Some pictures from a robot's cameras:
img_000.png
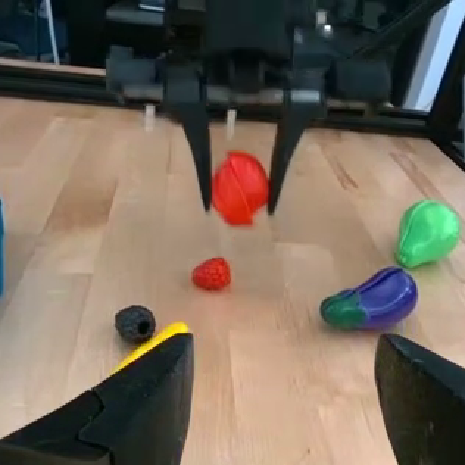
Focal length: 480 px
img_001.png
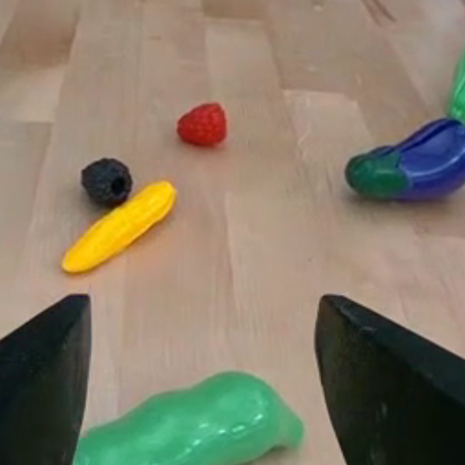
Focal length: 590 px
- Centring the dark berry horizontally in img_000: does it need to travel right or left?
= right
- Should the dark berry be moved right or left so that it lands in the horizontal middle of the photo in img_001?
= right
